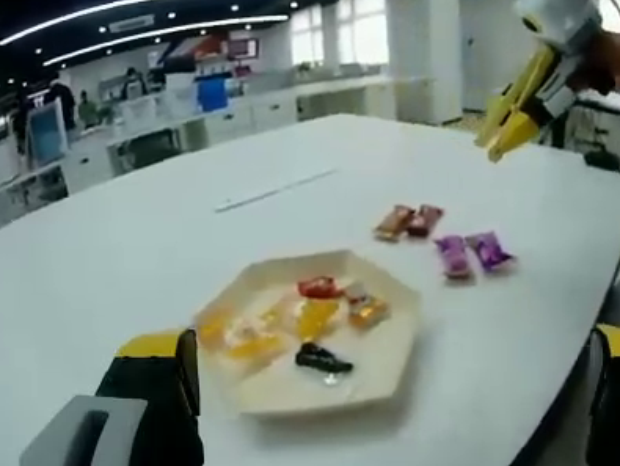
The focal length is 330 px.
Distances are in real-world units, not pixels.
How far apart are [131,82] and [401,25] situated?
458.7 cm

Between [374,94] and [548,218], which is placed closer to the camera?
[548,218]

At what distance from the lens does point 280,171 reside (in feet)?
2.538

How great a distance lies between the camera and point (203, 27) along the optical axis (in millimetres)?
5494

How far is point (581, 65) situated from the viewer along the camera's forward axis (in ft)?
0.663

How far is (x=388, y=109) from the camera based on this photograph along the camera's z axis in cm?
339.4

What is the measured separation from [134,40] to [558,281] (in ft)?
24.009

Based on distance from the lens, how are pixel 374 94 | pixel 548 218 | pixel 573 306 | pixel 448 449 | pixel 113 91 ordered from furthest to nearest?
pixel 113 91 > pixel 374 94 > pixel 548 218 > pixel 573 306 > pixel 448 449

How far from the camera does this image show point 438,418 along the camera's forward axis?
0.207 m

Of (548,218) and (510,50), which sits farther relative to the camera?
(510,50)

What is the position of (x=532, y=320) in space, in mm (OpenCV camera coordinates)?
(207, 93, 259)

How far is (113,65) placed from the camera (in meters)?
5.338

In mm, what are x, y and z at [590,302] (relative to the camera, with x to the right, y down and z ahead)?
(283, 85, 249)

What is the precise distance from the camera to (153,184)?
859mm

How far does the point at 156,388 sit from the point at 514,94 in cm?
38.0

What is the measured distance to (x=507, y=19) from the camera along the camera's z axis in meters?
3.529

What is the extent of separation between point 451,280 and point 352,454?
22.4cm
